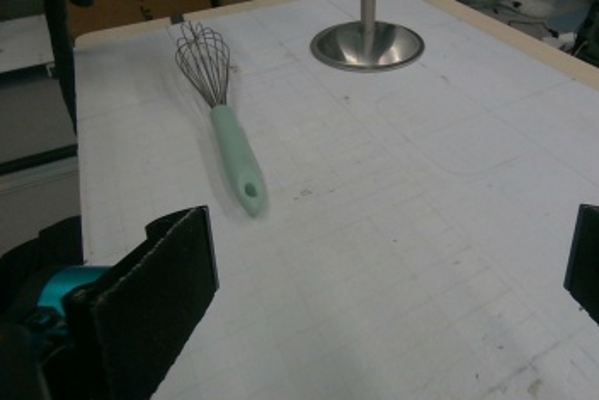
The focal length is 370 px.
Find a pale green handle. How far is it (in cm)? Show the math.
Pixel: (240, 167)
Edge pixels: (224, 165), (252, 154)
Apparent size = sqrt((252 - 224)^2 + (165 - 154)^2) = 30 px
Real size: about 2.4 cm
Depth = focal length * real size / apparent size = 370 * 2.4 / 30 = 29.6 cm
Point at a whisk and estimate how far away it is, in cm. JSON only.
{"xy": [203, 53], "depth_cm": 47.4}
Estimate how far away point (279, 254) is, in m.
0.26
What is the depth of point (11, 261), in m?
0.43
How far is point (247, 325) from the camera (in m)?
0.22
